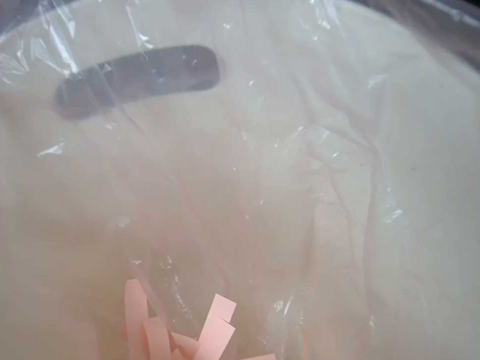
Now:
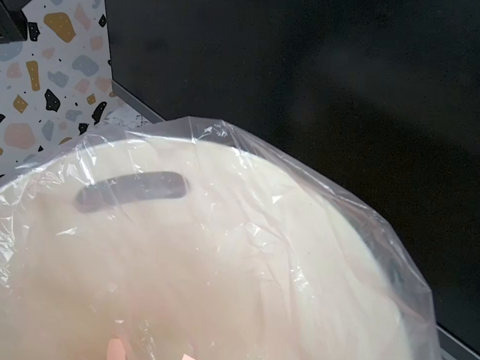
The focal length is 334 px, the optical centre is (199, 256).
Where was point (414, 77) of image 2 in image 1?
out of view
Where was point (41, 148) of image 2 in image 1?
hidden
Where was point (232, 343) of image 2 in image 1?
[271, 278]
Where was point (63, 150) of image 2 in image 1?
[20, 13]
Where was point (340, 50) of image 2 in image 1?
out of view
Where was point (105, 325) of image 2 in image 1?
[118, 266]
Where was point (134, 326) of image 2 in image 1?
[153, 265]
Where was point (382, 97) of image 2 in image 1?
out of view
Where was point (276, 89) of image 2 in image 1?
out of view
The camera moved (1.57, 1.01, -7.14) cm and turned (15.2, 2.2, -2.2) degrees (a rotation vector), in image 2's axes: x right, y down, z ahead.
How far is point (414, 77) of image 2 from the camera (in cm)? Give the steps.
Match in image 1: out of view, so can't triangulate
Estimated depth ≈ 19.3 cm
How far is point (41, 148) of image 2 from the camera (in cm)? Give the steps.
Match in image 1: hidden, so can't triangulate
Estimated depth ≈ 71.6 cm
